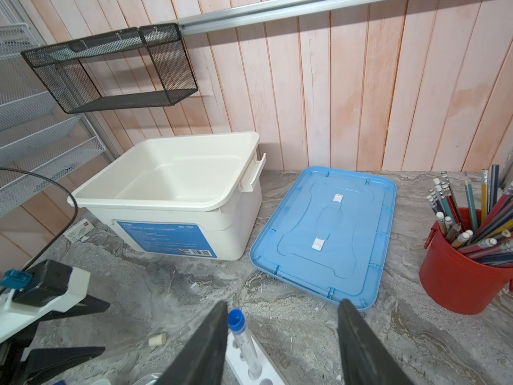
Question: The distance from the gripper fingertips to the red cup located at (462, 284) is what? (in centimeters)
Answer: 31 cm

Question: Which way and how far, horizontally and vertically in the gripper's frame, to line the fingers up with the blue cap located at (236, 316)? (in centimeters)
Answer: 4 cm to the left / 10 cm down

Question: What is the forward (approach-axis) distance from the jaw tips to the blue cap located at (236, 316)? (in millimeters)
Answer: 70 mm

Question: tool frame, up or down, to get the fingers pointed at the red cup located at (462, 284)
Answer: down

